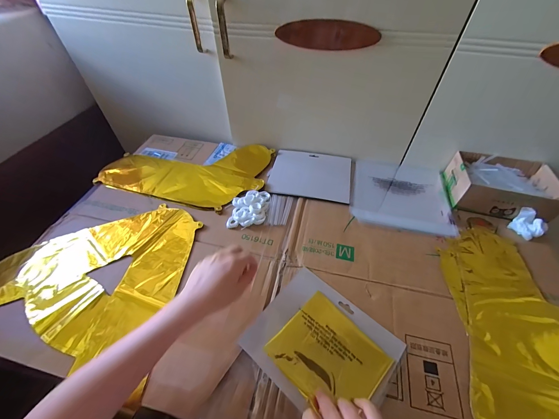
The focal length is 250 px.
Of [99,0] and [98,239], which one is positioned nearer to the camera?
[98,239]

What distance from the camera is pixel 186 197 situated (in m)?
0.569

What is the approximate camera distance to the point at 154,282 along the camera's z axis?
435mm

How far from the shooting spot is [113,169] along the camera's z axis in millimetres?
645

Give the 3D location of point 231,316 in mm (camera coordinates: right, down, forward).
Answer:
(-77, 169, 397)

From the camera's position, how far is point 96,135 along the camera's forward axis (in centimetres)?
94.4

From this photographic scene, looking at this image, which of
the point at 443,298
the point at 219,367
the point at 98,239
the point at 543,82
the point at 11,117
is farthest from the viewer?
the point at 11,117

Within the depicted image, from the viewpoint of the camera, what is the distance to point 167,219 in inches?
20.36

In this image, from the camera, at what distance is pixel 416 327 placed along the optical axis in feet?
1.284

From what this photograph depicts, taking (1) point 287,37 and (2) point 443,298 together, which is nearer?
(2) point 443,298

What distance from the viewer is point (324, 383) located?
13.25 inches

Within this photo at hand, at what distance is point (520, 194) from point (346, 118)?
418 mm

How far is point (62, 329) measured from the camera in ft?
1.282

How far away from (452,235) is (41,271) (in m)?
0.784

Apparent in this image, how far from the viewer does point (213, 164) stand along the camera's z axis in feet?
2.117

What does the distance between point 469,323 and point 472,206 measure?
10.27 inches

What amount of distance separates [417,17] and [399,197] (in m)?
0.969

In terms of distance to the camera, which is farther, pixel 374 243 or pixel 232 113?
pixel 232 113

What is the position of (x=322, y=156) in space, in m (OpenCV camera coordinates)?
(0.115, -0.144, 0.673)

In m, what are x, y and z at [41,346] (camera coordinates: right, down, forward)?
(-0.361, 0.207, 0.379)

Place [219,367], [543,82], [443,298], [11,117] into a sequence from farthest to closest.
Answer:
[11,117] > [543,82] > [443,298] > [219,367]

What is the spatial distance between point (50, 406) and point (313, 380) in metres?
0.292

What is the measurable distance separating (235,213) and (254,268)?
16.4 cm
